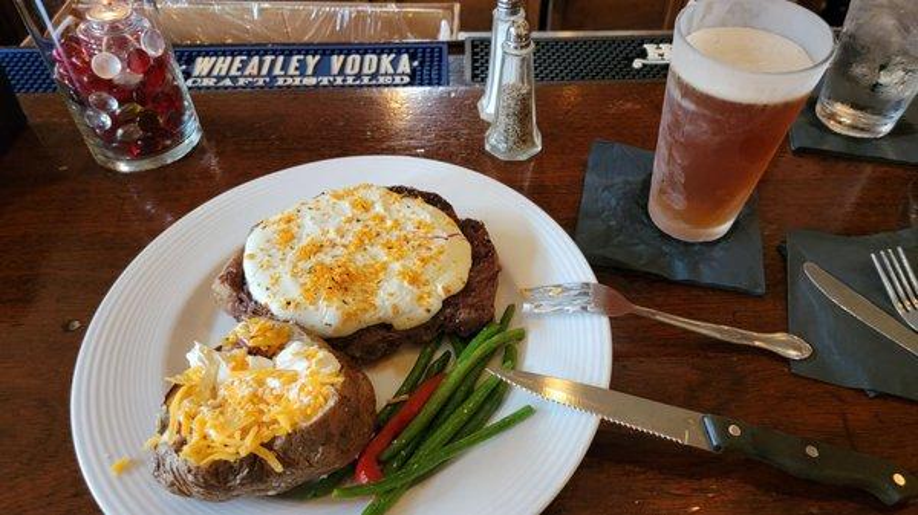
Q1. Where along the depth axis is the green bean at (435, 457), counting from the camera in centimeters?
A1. 43.1 cm

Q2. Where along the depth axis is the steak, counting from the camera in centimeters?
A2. 47.5 cm

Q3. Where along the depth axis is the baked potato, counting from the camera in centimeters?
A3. 40.0 cm

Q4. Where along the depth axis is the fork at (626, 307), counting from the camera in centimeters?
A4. 49.1 cm

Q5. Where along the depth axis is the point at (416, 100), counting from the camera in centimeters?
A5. 66.7 cm

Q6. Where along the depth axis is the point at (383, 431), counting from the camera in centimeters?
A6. 44.8 cm

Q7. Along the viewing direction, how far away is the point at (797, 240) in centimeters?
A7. 53.7 cm

